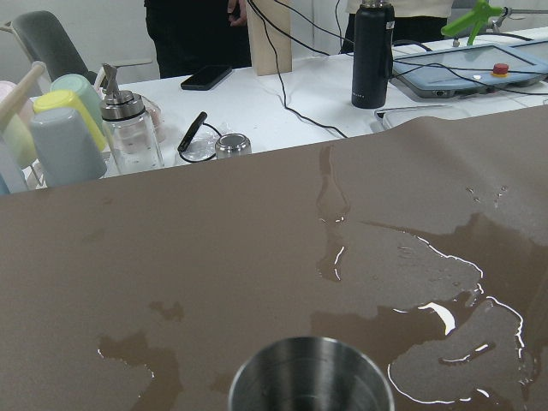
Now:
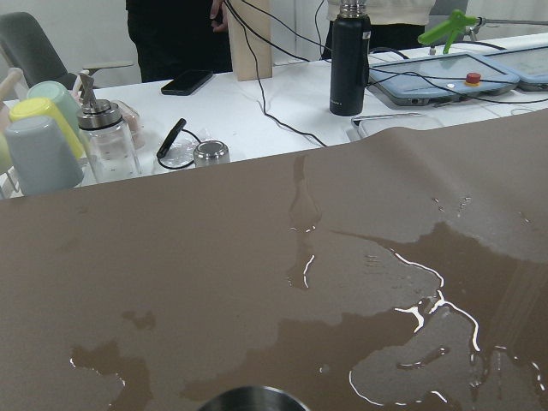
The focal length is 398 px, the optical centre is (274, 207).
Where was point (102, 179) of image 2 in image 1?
[125, 171]
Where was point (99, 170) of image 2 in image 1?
[122, 163]
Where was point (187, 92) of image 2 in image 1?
[206, 86]
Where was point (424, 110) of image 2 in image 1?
[449, 102]
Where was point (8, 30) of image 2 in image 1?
[29, 28]
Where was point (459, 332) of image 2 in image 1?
[504, 327]
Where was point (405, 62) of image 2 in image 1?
[428, 54]
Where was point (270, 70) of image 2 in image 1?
[290, 64]
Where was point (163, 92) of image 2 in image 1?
[182, 87]
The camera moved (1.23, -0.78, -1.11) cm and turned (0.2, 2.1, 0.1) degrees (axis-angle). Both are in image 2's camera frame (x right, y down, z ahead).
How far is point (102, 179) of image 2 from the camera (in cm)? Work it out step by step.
Same point in image 1: (125, 171)
Lens distortion: small
With the camera's turn undone = (125, 171) rotated by (-0.2, -2.1, -0.1) degrees = (108, 172)
Disparity in y = 172 − 179 = -7 px, too small to triangulate
Depth ≈ 51.0 cm
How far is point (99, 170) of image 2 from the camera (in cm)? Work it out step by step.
Same point in image 1: (122, 163)
Lens distortion: small
With the camera's turn undone = (122, 163) rotated by (-0.2, -2.1, -0.1) degrees = (105, 164)
Disparity in x = 105 − 99 = 6 px, too small to triangulate
Depth ≈ 50.3 cm
